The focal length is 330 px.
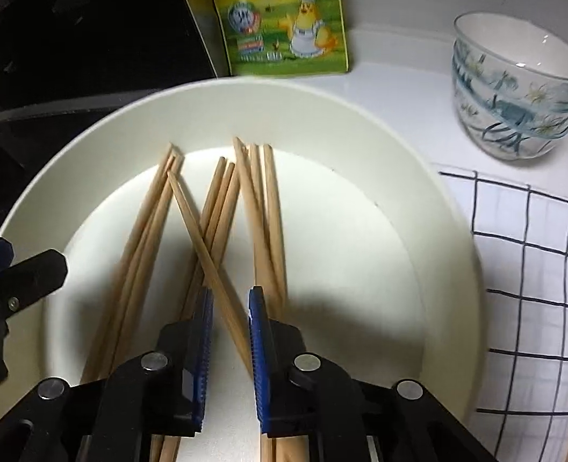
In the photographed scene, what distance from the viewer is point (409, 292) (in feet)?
0.59

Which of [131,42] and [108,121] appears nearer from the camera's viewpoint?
[108,121]

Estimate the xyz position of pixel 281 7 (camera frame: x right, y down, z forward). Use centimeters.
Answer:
(0.6, -21.4, 26.7)

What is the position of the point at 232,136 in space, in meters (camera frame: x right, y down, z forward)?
(-0.037, -0.070, 0.237)

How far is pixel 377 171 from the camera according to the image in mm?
190

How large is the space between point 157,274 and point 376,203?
0.15 meters

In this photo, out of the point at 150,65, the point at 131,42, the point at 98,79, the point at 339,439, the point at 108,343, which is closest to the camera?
the point at 339,439

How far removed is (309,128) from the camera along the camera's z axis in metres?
0.21

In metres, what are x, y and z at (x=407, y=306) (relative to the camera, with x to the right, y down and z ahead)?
(0.072, 0.043, 0.178)

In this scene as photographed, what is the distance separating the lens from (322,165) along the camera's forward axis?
0.744 ft

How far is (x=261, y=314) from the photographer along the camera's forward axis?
10.6 cm

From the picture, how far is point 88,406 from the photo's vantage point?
0.06 meters

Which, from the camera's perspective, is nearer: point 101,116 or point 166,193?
point 166,193

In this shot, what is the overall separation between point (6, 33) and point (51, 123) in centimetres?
15.7

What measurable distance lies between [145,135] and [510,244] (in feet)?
0.93

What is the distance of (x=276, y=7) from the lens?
0.27m

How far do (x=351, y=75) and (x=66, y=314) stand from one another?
1.115 feet

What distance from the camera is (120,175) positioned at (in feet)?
0.78

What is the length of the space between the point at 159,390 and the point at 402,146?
152 millimetres

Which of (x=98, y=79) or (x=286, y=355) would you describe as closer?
(x=286, y=355)

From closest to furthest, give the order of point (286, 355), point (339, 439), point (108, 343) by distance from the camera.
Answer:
point (339, 439) → point (286, 355) → point (108, 343)

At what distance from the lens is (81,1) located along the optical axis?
22.4 centimetres

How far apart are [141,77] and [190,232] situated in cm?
22.4
